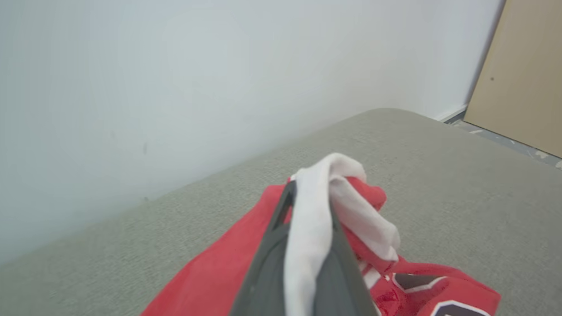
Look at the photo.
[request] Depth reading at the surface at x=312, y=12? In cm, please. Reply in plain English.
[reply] The z-distance from the camera to the surface at x=312, y=12 is 52.7 cm.
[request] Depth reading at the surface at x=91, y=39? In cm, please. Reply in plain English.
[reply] The z-distance from the camera to the surface at x=91, y=39 is 35.3 cm.
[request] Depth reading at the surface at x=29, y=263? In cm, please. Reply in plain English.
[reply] The z-distance from the camera to the surface at x=29, y=263 is 23.8 cm.
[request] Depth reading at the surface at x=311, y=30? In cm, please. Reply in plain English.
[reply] The z-distance from the camera to the surface at x=311, y=30 is 54.3 cm.
